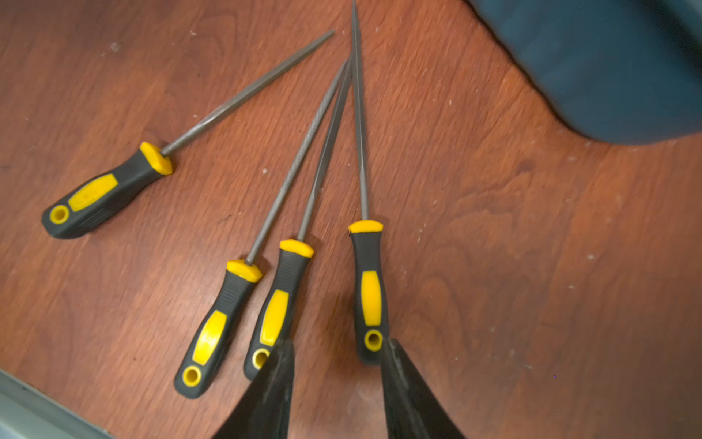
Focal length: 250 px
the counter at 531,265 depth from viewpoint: 12.9cm
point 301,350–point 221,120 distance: 12.0cm
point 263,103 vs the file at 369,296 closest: The file at 369,296
